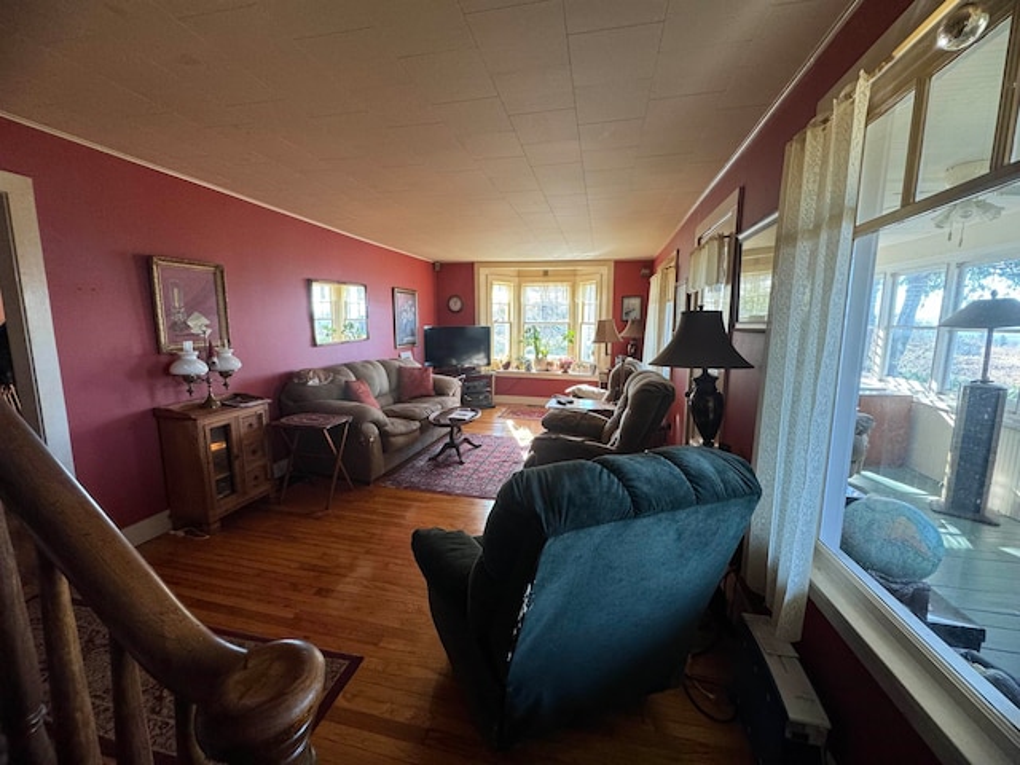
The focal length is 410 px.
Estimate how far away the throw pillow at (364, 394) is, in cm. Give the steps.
Endpoints: (346, 392), (380, 404)
Physical span: about 34.5 cm
Apparent span = sqrt((380 - 346)^2 + (404 - 392)^2) = 36 px
Depth = focal length * physical span / apparent span = 410 * 34.5 / 36 = 392.9 cm
